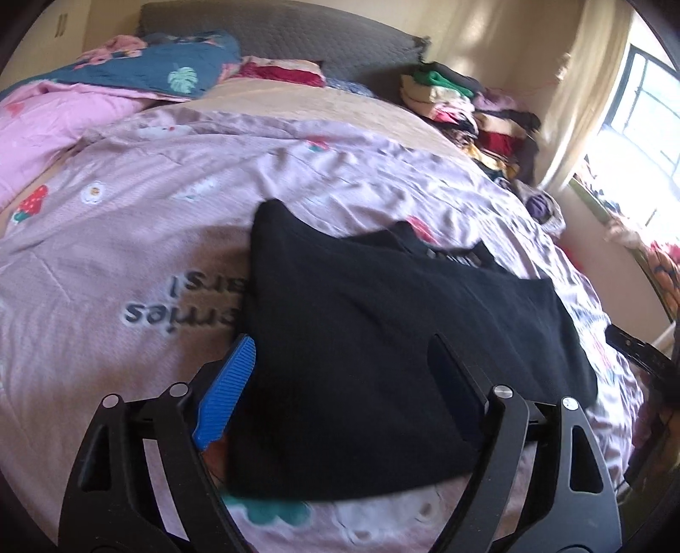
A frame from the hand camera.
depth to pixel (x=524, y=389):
6.4 inches
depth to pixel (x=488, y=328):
8.3 inches
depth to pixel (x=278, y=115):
23.6 inches
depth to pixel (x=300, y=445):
4.4 inches
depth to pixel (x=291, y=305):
6.5 inches
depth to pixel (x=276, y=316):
5.9 inches
